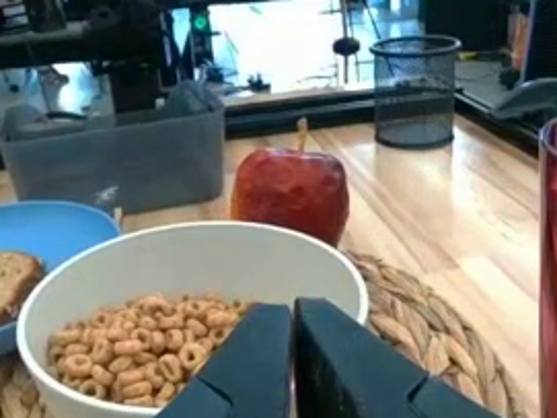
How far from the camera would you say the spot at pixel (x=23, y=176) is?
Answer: 21.0in
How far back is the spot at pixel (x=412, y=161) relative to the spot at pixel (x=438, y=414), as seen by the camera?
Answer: 23.2in
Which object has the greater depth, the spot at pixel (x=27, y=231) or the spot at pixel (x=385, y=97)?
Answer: the spot at pixel (x=385, y=97)
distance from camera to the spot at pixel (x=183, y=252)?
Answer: 14.1in
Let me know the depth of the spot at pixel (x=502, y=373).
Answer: 14.1in
